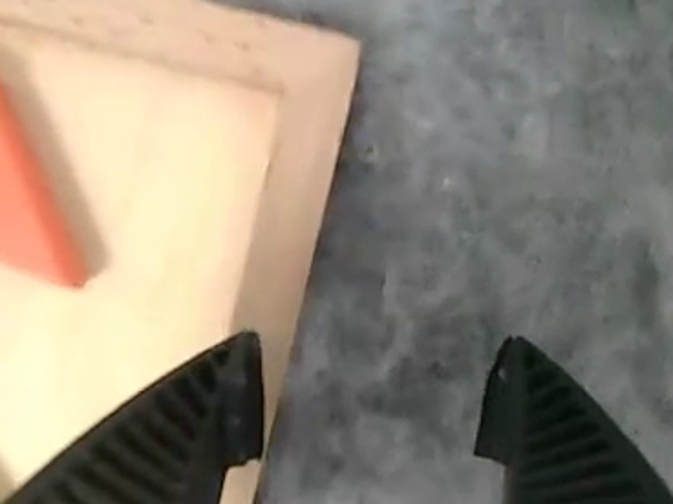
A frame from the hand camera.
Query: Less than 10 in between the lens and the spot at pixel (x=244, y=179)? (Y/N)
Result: Y
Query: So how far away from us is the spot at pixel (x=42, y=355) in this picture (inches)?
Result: 5.1 in
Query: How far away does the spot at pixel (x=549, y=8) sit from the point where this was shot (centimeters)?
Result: 13.5 cm
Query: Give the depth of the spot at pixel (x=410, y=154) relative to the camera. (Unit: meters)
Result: 0.135 m
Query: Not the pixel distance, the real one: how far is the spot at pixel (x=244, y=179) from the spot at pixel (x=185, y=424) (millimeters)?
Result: 42 mm
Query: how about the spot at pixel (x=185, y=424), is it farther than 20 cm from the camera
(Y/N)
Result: N
